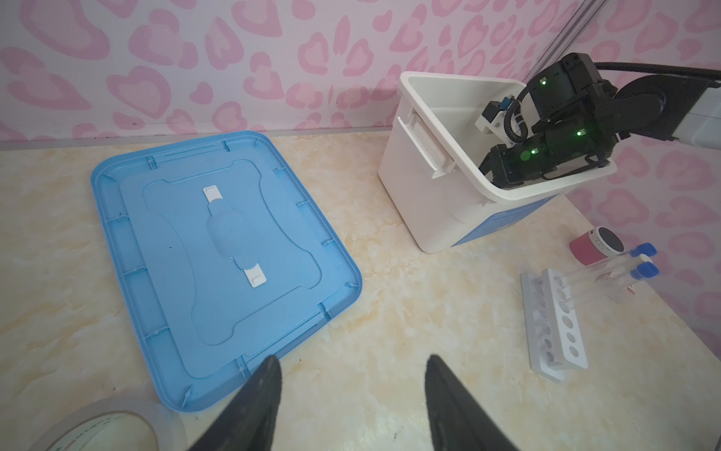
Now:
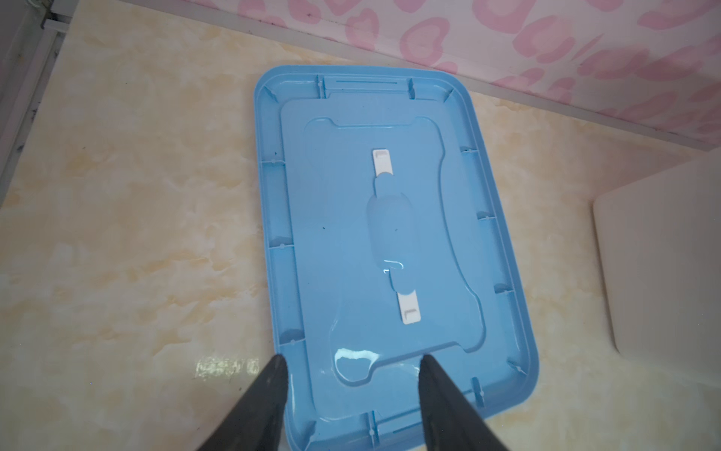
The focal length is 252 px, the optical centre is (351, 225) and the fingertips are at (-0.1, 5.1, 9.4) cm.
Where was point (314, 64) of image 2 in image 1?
[140, 150]
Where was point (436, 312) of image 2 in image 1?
[278, 271]
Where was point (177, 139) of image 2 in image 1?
[24, 230]
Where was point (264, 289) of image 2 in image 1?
[124, 308]
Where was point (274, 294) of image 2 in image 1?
[134, 307]
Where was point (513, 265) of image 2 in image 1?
[328, 224]
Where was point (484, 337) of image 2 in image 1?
[321, 275]
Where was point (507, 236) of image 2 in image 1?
[318, 209]
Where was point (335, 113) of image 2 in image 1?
[167, 175]
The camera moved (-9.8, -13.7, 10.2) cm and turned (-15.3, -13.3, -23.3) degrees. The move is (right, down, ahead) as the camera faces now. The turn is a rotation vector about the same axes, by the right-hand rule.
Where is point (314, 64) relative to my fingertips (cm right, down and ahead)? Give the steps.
Match in image 1: (140, 150)
Lens distortion: small
With the camera's turn undone = (140, 150) rotated by (15.3, 13.3, 23.3) degrees = (257, 16)
Parallax in x = 257 − 314 = -57 px
Pixels from centre = 257 − 351 = -94 px
Depth = (focal length × move right − pixels from centre × move ahead) ÷ parallax = (252 × (-9.8) − (-94) × 10.2) ÷ (-57) = (-2469.6 − (-958.8)) ÷ (-57) = -1510.8 ÷ (-57) = 26.5 cm
Right of the camera ≈ -3.8 cm
Down from the camera ≈ -15.8 cm
From the fingertips = (right, down, depth) − fingertips = (-3.8, -15.8, 26.5) − (-0.1, 5.1, 9.4) = (-3.7, -20.9, 17.1) cm
Would closing now pinch that exact spot? no
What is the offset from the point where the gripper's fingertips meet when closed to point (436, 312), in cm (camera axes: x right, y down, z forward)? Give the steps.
Match in image 1: (278, 271)
Lens distortion: small
With the camera's turn undone = (278, 271) rotated by (15.3, 13.3, 23.3) degrees = (339, 184)
Parallax in y = 184 − 312 = -128 px
Pixels from centre = 184 − 225 = -41 px
Depth = (focal length × move down − pixels from centre × move ahead) ÷ parallax = (252 × (-13.7) − (-41) × 10.2) ÷ (-128) = (-3452.4 − (-418.2)) ÷ (-128) = -3034.2 ÷ (-128) = 23.7 cm
Right of the camera ≈ 8.0 cm
Down from the camera ≈ 7.7 cm
From the fingertips = (right, down, depth) − fingertips = (8.0, 7.7, 23.7) − (-0.1, 5.1, 9.4) = (8.1, 2.6, 14.3) cm
Would closing now pinch that exact spot? no
